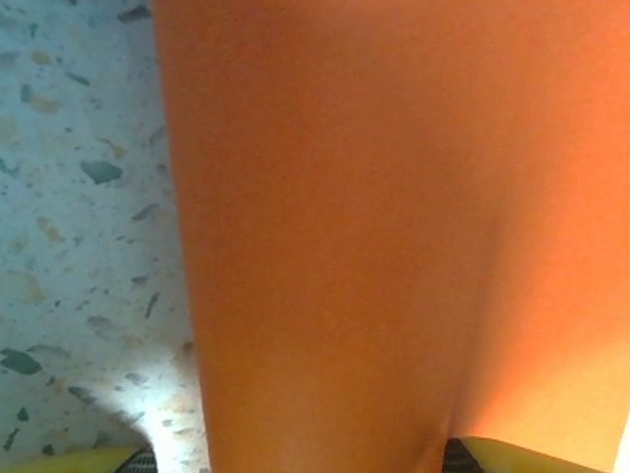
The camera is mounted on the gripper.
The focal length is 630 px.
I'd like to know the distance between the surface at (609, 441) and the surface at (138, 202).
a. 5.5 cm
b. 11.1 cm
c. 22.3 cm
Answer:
b. 11.1 cm
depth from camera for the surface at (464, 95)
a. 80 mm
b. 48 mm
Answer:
a. 80 mm
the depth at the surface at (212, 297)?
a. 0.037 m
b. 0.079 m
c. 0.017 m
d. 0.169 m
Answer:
b. 0.079 m
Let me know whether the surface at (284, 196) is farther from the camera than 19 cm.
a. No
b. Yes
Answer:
a. No
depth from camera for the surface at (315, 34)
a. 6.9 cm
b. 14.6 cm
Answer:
a. 6.9 cm
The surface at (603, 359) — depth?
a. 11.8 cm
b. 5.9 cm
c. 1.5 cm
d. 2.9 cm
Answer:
a. 11.8 cm
